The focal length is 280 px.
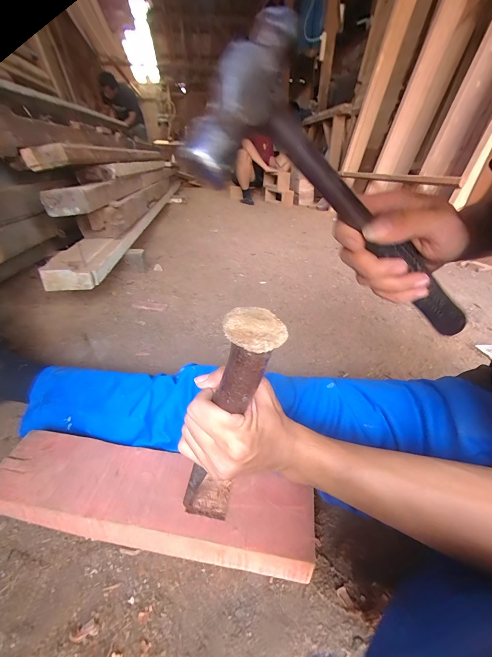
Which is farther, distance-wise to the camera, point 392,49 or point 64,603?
point 392,49

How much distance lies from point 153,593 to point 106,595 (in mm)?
51

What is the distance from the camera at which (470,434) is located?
29.2cm

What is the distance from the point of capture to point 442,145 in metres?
1.50

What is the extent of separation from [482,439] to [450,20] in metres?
2.44

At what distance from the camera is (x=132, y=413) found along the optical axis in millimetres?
419

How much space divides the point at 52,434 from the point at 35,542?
0.428 ft

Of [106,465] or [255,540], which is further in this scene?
[106,465]

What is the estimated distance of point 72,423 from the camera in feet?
1.41

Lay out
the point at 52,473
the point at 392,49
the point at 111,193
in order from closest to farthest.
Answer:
1. the point at 52,473
2. the point at 111,193
3. the point at 392,49

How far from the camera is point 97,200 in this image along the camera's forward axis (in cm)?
85.0

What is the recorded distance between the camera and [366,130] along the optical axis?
7.410 feet

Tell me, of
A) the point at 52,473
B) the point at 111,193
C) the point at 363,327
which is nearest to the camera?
the point at 52,473

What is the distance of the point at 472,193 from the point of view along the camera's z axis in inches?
51.67

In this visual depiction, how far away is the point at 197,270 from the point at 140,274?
246 millimetres

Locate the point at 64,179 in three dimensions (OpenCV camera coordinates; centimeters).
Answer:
(-53.4, -43.6, 83.2)

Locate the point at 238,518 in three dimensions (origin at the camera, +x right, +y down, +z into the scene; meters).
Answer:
(-0.009, 0.224, 0.322)

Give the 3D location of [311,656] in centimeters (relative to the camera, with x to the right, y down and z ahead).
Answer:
(6.5, 32.2, 26.5)

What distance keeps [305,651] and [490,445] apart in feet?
0.89

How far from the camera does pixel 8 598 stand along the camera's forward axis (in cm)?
29.2

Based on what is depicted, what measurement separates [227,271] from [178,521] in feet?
3.53

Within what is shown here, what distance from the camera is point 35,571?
313 mm

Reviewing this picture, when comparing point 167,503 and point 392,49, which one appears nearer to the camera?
point 167,503
